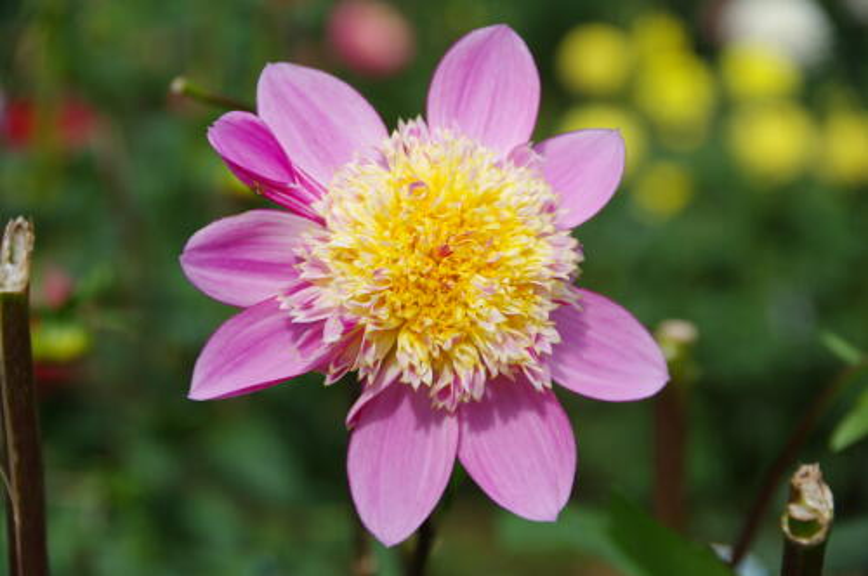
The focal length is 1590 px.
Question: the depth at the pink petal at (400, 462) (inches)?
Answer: 11.5

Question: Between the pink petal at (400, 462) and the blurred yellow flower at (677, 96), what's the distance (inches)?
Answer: 25.3

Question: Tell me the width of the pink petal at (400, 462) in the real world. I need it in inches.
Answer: 0.7

